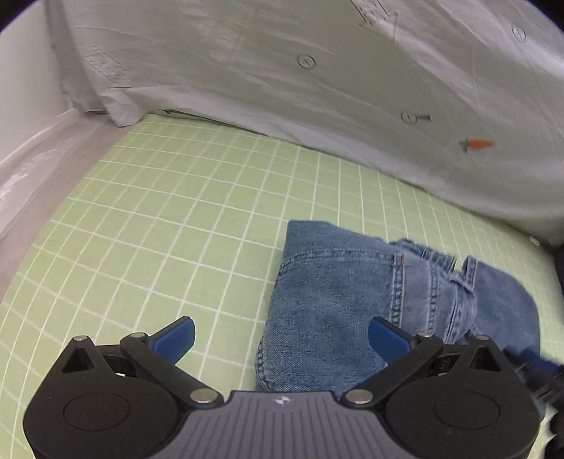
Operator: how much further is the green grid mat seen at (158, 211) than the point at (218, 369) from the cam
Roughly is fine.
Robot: Approximately 9 centimeters.
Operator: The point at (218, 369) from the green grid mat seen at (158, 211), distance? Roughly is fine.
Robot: Approximately 20 centimeters.
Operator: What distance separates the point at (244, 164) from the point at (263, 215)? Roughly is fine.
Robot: Approximately 11 centimeters.
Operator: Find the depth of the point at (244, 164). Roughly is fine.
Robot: Approximately 38 centimeters.
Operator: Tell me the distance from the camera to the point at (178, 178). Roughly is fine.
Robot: Approximately 34 centimeters.
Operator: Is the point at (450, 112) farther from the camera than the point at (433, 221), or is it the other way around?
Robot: The point at (433, 221).
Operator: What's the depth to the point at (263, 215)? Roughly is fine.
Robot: Approximately 33 centimeters.
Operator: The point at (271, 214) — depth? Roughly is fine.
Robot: Approximately 33 centimeters.
